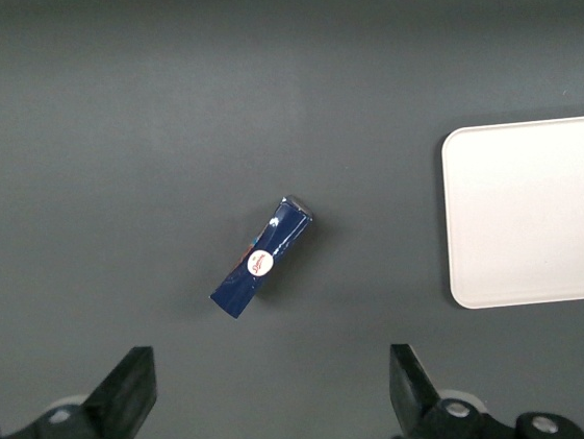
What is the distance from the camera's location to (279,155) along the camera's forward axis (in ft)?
1.811

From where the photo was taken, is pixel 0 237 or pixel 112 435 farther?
pixel 0 237

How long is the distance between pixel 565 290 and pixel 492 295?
0.102 metres

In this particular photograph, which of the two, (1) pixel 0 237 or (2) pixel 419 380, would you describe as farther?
(1) pixel 0 237

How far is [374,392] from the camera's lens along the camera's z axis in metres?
0.600

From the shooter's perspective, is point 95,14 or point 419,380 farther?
point 95,14

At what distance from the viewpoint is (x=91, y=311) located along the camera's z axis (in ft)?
1.941

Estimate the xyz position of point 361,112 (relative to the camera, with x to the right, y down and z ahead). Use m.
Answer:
(0.094, -0.145, 0.541)

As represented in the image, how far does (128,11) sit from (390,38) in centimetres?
34.8

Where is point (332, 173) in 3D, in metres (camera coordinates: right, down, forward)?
(0.056, -0.063, 0.553)

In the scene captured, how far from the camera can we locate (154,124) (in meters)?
0.549

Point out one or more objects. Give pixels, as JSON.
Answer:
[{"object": "cookie box", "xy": [261, 258]}]

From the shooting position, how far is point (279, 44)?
53.2 centimetres

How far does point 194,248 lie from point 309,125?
0.235m

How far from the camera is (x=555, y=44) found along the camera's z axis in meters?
0.522

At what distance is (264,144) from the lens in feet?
1.806

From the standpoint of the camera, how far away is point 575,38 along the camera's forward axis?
52.1 cm

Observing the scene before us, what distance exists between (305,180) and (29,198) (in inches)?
15.20
